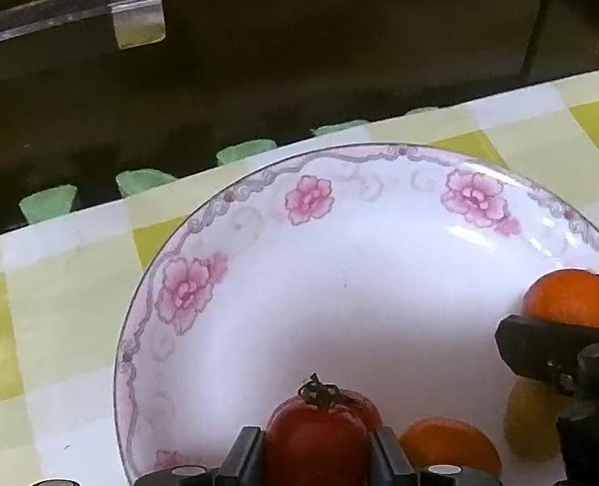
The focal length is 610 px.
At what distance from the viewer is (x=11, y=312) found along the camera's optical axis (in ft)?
0.722

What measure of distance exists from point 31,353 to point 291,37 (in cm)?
16.3

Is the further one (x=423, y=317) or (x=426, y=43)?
(x=426, y=43)

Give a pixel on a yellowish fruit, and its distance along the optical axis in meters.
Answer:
[533, 420], 0.176 meters

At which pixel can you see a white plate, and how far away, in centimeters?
[178,282], 20.1 centimeters

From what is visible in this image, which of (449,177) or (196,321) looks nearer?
(196,321)

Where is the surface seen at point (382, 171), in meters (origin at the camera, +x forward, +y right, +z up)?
(0.233, 0.032, 0.028)

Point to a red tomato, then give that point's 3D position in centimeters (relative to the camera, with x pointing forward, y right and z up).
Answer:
(312, 461), at (12.6, 0.3, -4.7)

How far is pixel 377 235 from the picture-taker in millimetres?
235

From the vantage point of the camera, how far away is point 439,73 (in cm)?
28.6

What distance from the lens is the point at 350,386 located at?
0.201 metres

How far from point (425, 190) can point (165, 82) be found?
0.374ft

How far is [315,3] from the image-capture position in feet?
0.779

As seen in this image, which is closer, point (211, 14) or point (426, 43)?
point (211, 14)

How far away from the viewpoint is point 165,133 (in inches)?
10.31

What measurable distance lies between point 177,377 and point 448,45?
7.69 inches

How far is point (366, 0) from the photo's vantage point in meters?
0.243

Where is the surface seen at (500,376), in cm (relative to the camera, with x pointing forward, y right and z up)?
(20.3, 7.1, -4.6)

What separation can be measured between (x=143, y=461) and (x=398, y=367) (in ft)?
0.307

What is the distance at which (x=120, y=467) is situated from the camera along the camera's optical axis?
186 mm
